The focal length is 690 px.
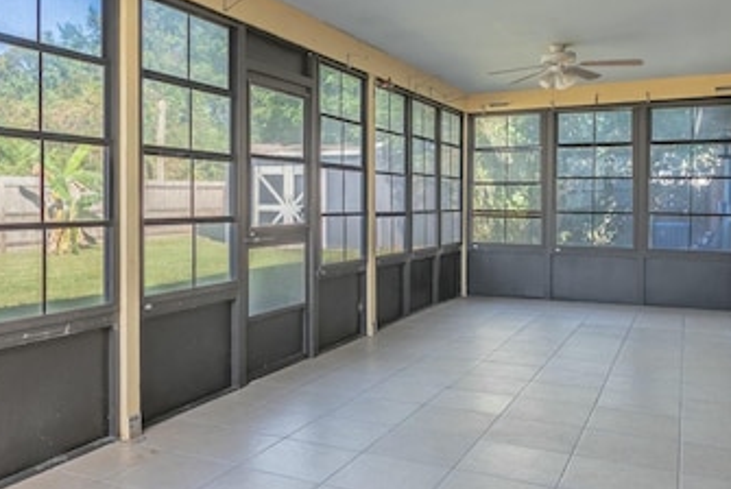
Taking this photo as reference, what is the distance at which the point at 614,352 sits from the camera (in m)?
6.47

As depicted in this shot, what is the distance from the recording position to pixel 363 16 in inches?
224

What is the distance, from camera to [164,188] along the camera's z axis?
4149 millimetres

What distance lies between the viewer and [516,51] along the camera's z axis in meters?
7.12

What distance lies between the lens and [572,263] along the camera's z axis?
964 centimetres

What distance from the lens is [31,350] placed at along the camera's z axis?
130 inches

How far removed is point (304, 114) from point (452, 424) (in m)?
2.82

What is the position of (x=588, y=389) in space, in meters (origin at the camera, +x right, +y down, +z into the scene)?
(1.54, 1.01, 5.19)

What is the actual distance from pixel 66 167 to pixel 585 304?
7.40 metres

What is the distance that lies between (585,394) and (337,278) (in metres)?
2.37

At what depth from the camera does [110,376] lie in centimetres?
379

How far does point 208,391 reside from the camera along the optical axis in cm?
467

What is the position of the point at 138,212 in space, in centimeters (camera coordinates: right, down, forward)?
(-131, -18, 387)

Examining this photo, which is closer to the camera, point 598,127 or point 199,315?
point 199,315

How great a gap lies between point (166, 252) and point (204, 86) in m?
1.14

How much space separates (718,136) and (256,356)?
661 cm

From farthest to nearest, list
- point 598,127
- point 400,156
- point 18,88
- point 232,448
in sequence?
point 598,127
point 400,156
point 232,448
point 18,88

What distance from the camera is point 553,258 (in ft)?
31.8

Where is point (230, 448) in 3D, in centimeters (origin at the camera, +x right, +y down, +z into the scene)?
(-74, 110, 376)

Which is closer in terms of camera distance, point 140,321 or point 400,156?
point 140,321

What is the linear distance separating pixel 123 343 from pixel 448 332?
4.04 meters

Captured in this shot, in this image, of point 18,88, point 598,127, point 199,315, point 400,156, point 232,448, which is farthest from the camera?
point 598,127

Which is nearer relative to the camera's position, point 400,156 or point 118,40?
point 118,40
